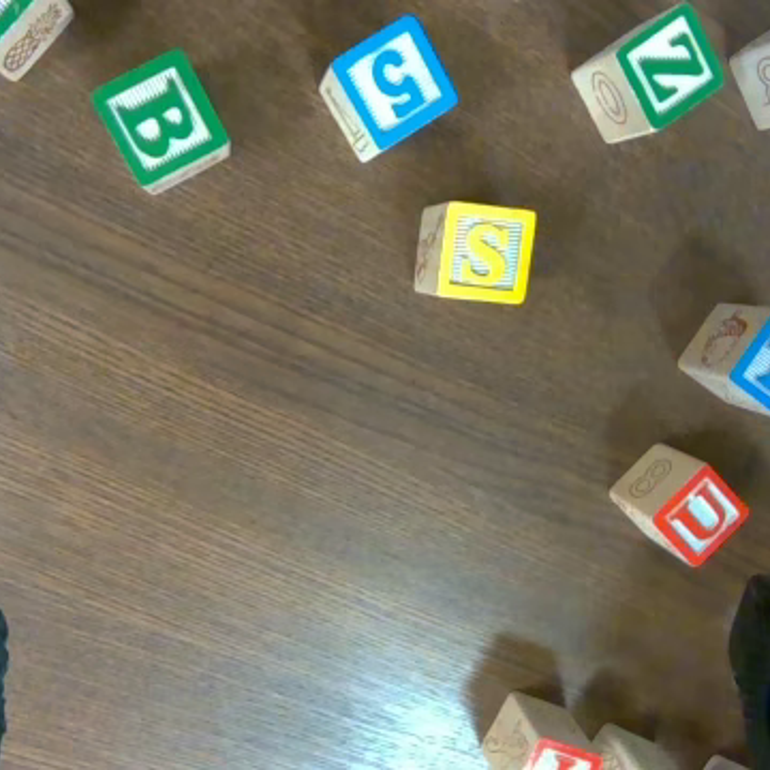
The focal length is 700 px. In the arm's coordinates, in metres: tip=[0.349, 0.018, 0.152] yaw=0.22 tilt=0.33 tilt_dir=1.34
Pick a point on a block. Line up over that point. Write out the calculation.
Block: pixel (386, 88)
Where the gripper would land: (277, 407)
Gap right in the picture ≈ 0.032 m
Gap up in the picture ≈ 0.105 m
Picture right, in the arm's axes = (cos(yaw), sin(yaw)) = (cos(0.22), sin(0.22)) = (0.976, 0.218)
Picture up, in the arm's axes = (-sin(yaw), cos(yaw)) = (-0.218, 0.976)
Move = gap right * picture right + gap up * picture up = 0.032 * (0.976, 0.218) + 0.105 * (-0.218, 0.976) = (0.008, 0.109) m
New position = tip + move = (0.349, 0.018) + (0.008, 0.109) = (0.357, 0.127) m
Length of the move = sqrt(0.008^2 + 0.109^2) = 0.109 m
Lined up already (within 0.02 m)? 0.109 >= 0.02, so no
